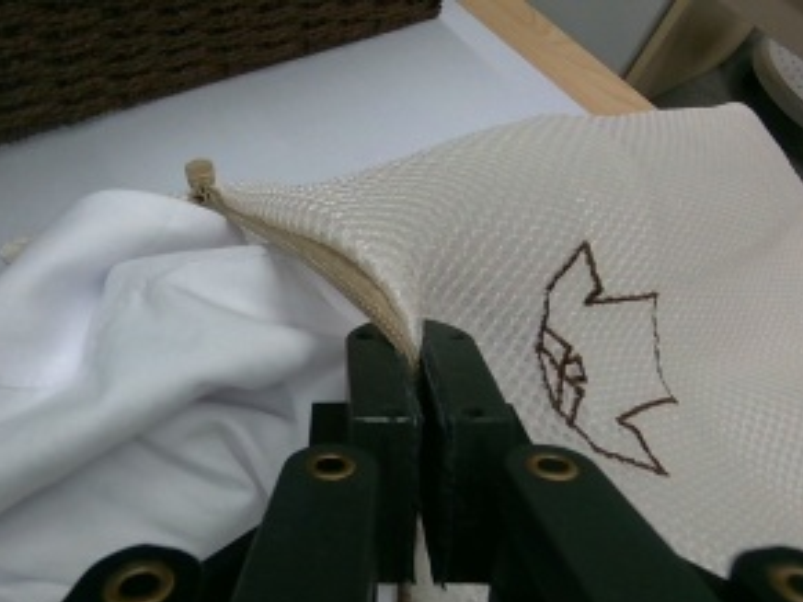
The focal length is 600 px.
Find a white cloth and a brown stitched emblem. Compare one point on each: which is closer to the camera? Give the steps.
White cloth: pixel (97, 432), depth ≈ 9.6 cm
Brown stitched emblem: pixel (600, 393), depth ≈ 22.0 cm
Compare the depths: 9.6 < 22.0
Closer to the camera: white cloth
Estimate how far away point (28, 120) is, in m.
0.26
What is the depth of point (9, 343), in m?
0.10
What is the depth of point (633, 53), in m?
1.29
